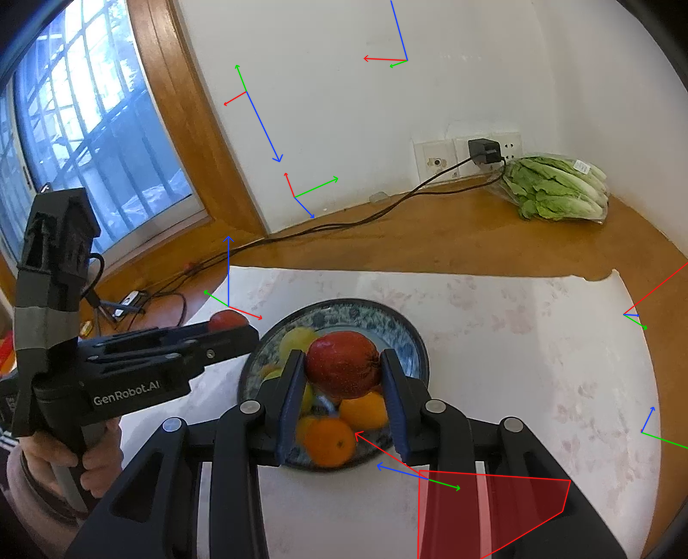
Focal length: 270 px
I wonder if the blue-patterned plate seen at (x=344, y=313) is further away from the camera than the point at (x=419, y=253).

no

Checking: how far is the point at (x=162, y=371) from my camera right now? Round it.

9 centimeters

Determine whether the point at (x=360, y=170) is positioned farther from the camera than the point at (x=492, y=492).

yes

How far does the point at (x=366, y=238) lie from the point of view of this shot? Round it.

41 centimeters

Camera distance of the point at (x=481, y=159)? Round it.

41 centimeters

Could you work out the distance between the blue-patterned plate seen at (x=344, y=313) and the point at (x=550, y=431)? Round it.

23 centimeters

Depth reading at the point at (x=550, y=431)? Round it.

13 centimeters

